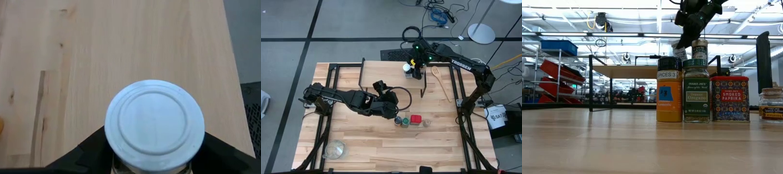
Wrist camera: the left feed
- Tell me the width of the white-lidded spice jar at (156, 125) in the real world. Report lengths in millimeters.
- My estimate is 45 mm.
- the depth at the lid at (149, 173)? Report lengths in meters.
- 0.075 m or so.
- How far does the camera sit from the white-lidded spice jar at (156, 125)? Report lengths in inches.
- Maybe 3.1 in.
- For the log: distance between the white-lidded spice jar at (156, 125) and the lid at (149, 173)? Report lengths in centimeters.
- Roughly 2.0 cm.
